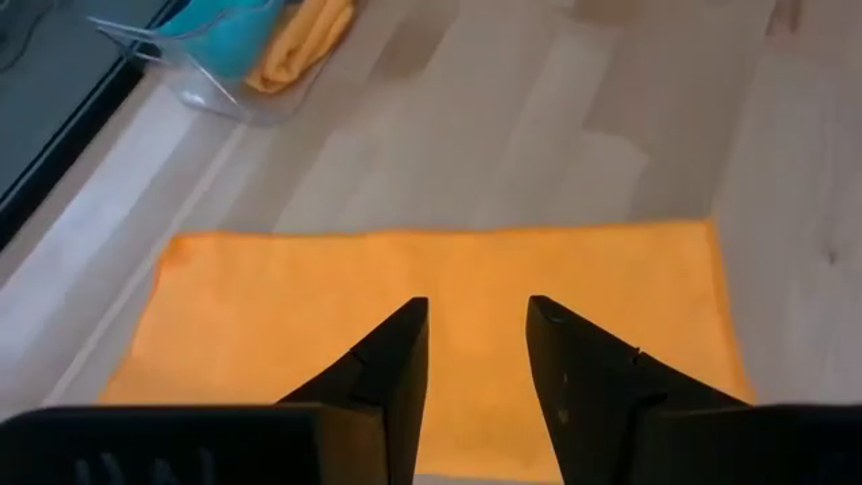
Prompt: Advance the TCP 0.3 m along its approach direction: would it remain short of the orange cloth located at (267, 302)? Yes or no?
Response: No.

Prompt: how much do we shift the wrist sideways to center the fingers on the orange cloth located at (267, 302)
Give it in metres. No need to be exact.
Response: 0.13 left

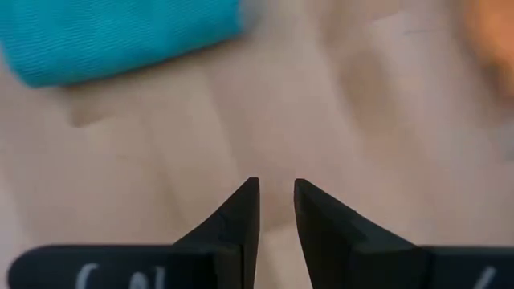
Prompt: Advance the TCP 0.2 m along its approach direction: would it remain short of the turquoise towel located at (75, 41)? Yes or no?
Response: No.

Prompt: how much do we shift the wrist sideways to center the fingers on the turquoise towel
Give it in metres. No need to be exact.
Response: 0.12 left

